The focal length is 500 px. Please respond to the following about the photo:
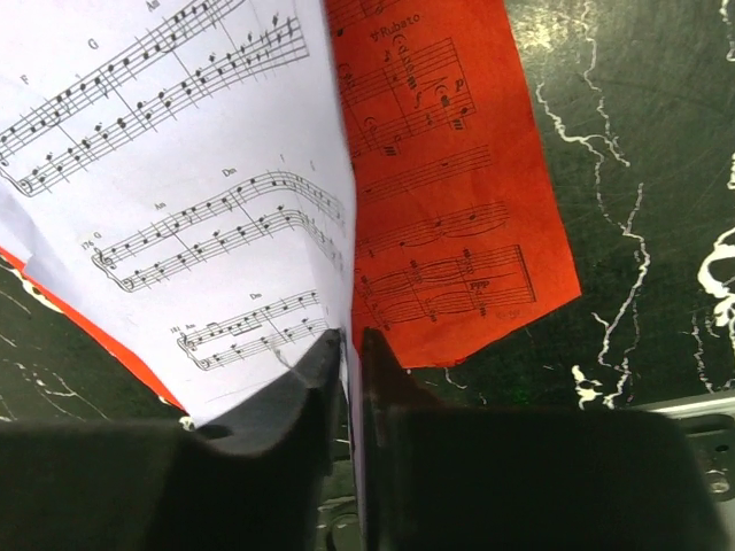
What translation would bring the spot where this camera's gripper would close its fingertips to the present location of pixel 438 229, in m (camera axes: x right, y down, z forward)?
(0.032, -0.036, 0.033)

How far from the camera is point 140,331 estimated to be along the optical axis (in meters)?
0.23

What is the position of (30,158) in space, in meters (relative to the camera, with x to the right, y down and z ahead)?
(-0.121, -0.042, 0.179)

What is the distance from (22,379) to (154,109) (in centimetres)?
18.5

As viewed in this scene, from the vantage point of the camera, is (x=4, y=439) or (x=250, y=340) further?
(x=250, y=340)

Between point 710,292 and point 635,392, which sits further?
point 635,392

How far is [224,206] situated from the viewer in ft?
0.60

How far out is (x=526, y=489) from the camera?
35 millimetres

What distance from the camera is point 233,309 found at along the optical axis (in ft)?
0.71

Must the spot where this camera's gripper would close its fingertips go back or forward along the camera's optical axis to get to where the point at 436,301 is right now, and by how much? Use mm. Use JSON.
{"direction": "forward", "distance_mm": 54}

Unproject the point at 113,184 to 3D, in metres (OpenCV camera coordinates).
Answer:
(-0.093, -0.033, 0.182)

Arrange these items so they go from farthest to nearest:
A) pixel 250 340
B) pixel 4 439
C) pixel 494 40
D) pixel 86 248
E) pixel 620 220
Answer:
pixel 250 340, pixel 86 248, pixel 620 220, pixel 494 40, pixel 4 439

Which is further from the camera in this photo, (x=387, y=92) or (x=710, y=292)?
(x=710, y=292)

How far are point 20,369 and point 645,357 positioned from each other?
12.01 inches

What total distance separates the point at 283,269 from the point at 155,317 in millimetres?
68

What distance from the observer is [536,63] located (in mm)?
145

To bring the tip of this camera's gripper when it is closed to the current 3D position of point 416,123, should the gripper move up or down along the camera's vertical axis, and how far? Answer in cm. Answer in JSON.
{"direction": "up", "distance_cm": 6.7}

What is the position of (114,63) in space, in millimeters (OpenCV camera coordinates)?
(-79, -66, 155)

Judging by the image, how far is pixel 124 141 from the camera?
172mm

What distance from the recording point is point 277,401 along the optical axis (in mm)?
94

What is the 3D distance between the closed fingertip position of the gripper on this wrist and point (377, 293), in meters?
0.06

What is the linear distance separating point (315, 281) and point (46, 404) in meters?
0.19

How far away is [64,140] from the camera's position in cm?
17.3

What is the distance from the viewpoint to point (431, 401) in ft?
0.29

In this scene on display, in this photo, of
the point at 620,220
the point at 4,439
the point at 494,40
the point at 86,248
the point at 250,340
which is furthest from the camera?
the point at 250,340

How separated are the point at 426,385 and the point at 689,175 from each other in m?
0.13

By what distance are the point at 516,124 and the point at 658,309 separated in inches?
4.04
